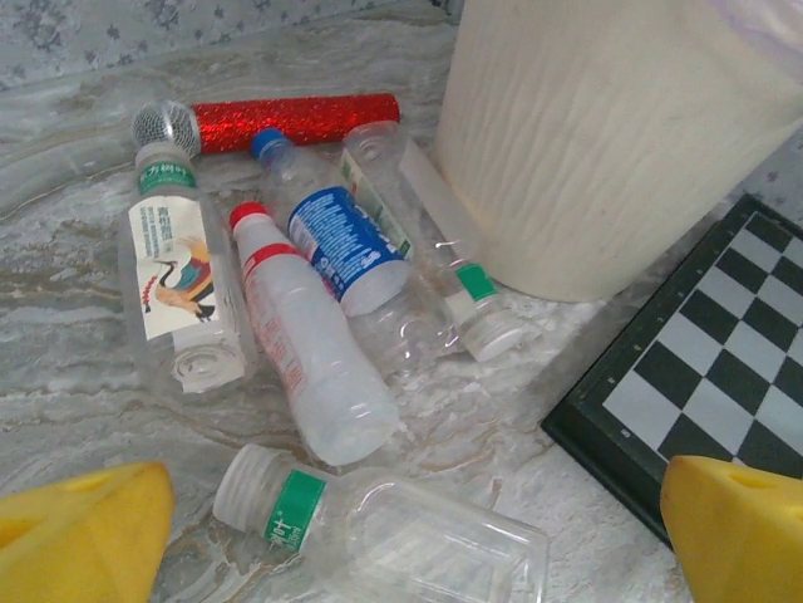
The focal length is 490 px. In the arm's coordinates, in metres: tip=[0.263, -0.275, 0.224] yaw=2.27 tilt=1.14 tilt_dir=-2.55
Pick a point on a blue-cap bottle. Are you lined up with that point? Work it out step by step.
Blue-cap bottle: pixel (329, 231)
Spot straight below the gripper: below the image
Gap right in the image ≈ -0.027 m
Gap up in the image ≈ 0.215 m
Image right, in the arm's axes = (cos(yaw), sin(yaw)) = (cos(2.27), sin(2.27)) = (-0.644, 0.765)
Image up, in the arm's axes = (-sin(yaw), cos(yaw)) = (-0.765, -0.644)
Move = gap right * image right + gap up * image up = -0.027 * (-0.644, 0.765) + 0.215 * (-0.765, -0.644) = (-0.147, -0.159) m
New position = tip + move = (0.263, -0.275) + (-0.147, -0.159) = (0.116, -0.434) m
Length of the move = sqrt((-0.147)^2 + (-0.159)^2) = 0.217 m
Lined up (within 0.02 m)? 0.217 >= 0.02, so no
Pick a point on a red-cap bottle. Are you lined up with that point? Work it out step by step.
Red-cap bottle: pixel (303, 346)
Spot straight below the gripper: below the image
Gap right in the image ≈ -0.032 m
Gap up in the image ≈ 0.124 m
Image right, in the arm's axes = (cos(yaw), sin(yaw)) = (cos(2.27), sin(2.27)) = (-0.644, 0.765)
Image up, in the arm's axes = (-sin(yaw), cos(yaw)) = (-0.765, -0.644)
Move = gap right * image right + gap up * image up = -0.032 * (-0.644, 0.765) + 0.124 * (-0.765, -0.644) = (-0.074, -0.104) m
New position = tip + move = (0.263, -0.275) + (-0.074, -0.104) = (0.189, -0.379) m
Length of the move = sqrt((-0.074)^2 + (-0.104)^2) = 0.128 m
Lined up (within 0.02 m)? 0.128 >= 0.02, so no
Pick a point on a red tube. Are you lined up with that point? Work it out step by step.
Red tube: pixel (295, 116)
Spot straight below the gripper: below the image
Gap right in the image ≈ -0.071 m
Gap up in the image ≈ 0.363 m
Image right, in the arm's axes = (cos(yaw), sin(yaw)) = (cos(2.27), sin(2.27)) = (-0.644, 0.765)
Image up, in the arm's axes = (-sin(yaw), cos(yaw)) = (-0.765, -0.644)
Move = gap right * image right + gap up * image up = -0.071 * (-0.644, 0.765) + 0.363 * (-0.765, -0.644) = (-0.232, -0.288) m
New position = tip + move = (0.263, -0.275) + (-0.232, -0.288) = (0.031, -0.563) m
Length of the move = sqrt((-0.232)^2 + (-0.288)^2) = 0.370 m
Lined up (within 0.02 m)? 0.370 >= 0.02, so no
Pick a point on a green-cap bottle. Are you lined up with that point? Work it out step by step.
Green-cap bottle: pixel (177, 269)
Spot straight below the gripper: below the image
Gap right in the image ≈ -0.109 m
Gap up in the image ≈ 0.160 m
Image right, in the arm's axes = (cos(yaw), sin(yaw)) = (cos(2.27), sin(2.27)) = (-0.644, 0.765)
Image up, in the arm's axes = (-sin(yaw), cos(yaw)) = (-0.765, -0.644)
Move = gap right * image right + gap up * image up = -0.109 * (-0.644, 0.765) + 0.160 * (-0.765, -0.644) = (-0.052, -0.186) m
New position = tip + move = (0.263, -0.275) + (-0.052, -0.186) = (0.211, -0.461) m
Length of the move = sqrt((-0.052)^2 + (-0.186)^2) = 0.193 m
Lined up (within 0.02 m)? 0.193 >= 0.02, so no
